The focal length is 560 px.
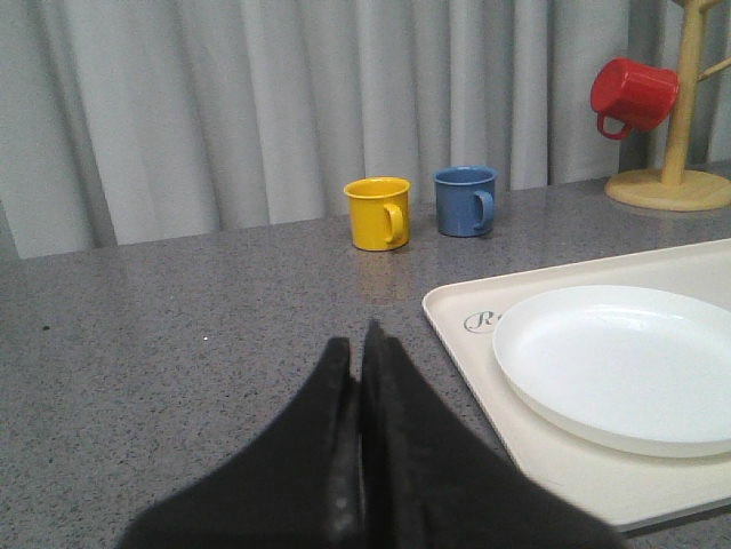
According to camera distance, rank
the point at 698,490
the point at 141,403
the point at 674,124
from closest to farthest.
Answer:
1. the point at 698,490
2. the point at 141,403
3. the point at 674,124

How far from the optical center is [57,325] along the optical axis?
54.3cm

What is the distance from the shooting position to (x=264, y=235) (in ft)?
2.40

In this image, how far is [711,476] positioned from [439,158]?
1.831ft

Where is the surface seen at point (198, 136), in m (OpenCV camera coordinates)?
(-0.214, -0.143, 0.714)

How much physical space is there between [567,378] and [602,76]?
0.46 metres

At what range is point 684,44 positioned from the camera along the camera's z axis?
2.191ft

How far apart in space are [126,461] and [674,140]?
2.289 feet

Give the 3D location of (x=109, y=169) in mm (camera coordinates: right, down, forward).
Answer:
(-321, -98, 702)

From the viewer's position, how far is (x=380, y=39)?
705mm

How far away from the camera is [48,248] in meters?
0.73

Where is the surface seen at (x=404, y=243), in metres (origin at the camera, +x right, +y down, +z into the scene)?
(0.045, -0.007, 0.653)

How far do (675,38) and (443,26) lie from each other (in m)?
0.32

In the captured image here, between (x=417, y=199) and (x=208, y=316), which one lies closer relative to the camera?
(x=208, y=316)

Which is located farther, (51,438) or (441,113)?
(441,113)

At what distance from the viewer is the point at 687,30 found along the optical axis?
660 millimetres

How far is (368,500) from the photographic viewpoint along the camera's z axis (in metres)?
0.09

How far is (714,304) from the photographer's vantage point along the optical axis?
18.40 inches

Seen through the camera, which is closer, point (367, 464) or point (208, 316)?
point (367, 464)

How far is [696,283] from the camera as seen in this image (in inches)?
19.88

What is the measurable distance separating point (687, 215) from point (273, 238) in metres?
0.50

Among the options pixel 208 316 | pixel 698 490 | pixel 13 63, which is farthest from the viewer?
pixel 13 63

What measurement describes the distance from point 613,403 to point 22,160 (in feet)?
2.26
